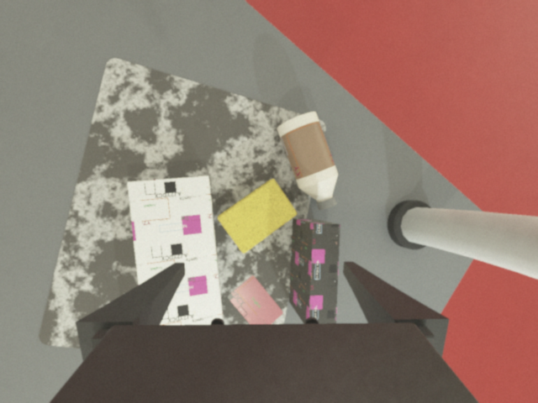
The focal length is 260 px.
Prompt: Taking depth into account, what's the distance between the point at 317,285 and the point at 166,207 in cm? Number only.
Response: 23.7

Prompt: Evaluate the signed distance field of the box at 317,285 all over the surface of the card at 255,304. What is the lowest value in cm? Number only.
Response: 1.8

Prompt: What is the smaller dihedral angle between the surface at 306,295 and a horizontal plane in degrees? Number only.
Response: 88

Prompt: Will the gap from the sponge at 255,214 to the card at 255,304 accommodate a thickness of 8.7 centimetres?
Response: Nope.

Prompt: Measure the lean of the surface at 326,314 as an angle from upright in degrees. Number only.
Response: 90

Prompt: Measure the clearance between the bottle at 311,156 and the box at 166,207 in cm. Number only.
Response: 12.6

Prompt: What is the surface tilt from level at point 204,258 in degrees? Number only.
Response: 0

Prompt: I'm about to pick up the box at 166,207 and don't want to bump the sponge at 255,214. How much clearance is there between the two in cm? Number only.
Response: 0.7

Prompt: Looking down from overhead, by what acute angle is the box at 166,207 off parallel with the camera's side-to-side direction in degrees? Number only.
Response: 85

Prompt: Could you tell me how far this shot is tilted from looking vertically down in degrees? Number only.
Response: 11

